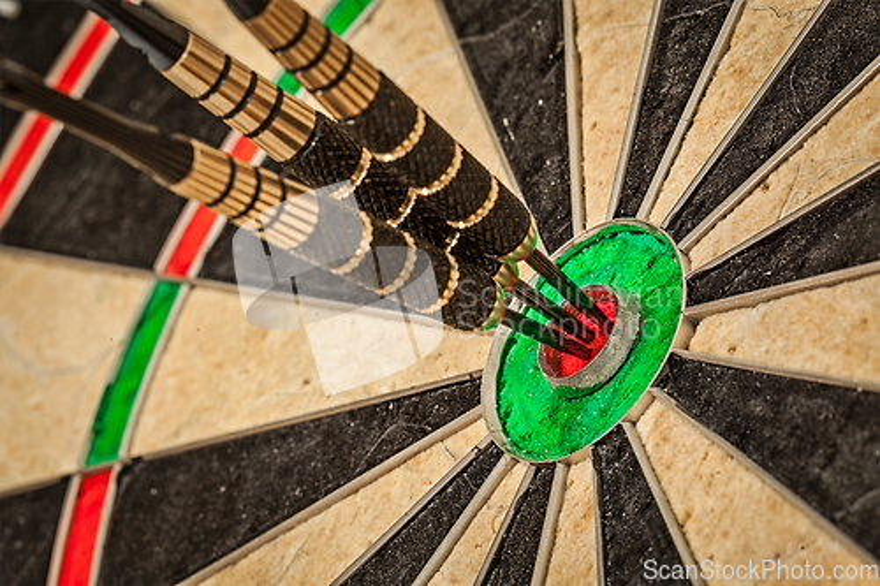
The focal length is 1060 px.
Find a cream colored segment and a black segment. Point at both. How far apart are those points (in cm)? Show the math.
Cream colored segment: at (261, 373), depth ~ 16.7 cm
Black segment: at (257, 483), depth ~ 15.7 cm
Gap in the image plane ~ 1.5 cm
Depth gap = 16.7 - 15.7 = 1.0 cm
Total distance = sqrt(gap in the image plane**2 + depth gap**2) = sqrt(1.5**2 + 1.0**2) = 1.8 cm
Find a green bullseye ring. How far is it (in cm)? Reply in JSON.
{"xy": [608, 405], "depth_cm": 13.2}
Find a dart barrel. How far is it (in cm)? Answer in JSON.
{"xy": [342, 240], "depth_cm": 11.6}
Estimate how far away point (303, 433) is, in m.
0.158
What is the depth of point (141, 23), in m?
0.107
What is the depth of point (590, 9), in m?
0.157
